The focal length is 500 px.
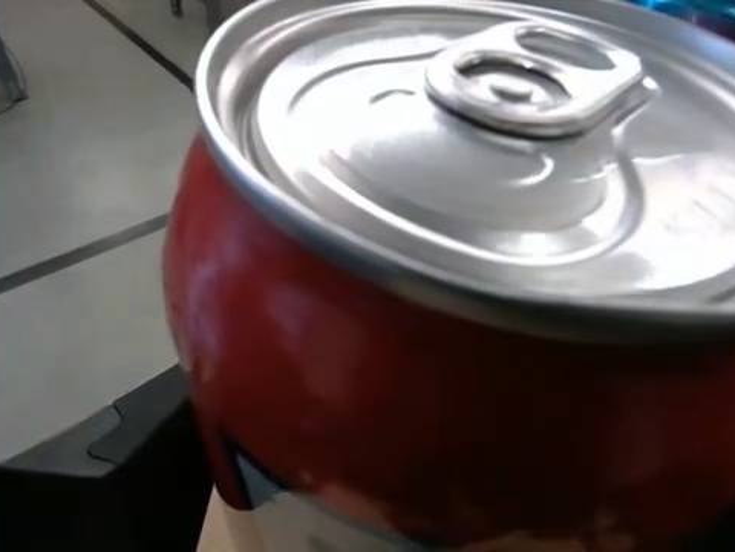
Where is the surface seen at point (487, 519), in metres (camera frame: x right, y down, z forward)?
(0.015, 0.031, 0.064)

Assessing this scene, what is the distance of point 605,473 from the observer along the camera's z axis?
6.5cm

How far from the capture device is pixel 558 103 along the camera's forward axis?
9.6 cm

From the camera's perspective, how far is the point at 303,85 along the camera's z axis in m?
0.10

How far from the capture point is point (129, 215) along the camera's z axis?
1694mm

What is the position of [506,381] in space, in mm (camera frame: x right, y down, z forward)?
(18, 14, 65)

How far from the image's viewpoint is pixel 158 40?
278.3 centimetres

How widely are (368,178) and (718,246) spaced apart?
0.06 metres

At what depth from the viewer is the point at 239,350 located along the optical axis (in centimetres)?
7.2

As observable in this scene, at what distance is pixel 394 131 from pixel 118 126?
2.38 metres

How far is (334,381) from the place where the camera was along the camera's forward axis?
0.07 m

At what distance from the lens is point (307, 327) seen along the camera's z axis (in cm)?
6.9

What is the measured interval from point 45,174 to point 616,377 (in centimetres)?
221.5

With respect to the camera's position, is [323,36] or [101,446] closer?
[101,446]

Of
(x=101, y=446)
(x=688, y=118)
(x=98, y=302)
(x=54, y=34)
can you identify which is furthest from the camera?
(x=54, y=34)

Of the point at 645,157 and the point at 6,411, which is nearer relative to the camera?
the point at 645,157

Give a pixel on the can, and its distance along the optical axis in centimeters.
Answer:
(478, 308), 6.5 centimeters

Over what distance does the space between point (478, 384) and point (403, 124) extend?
0.163ft
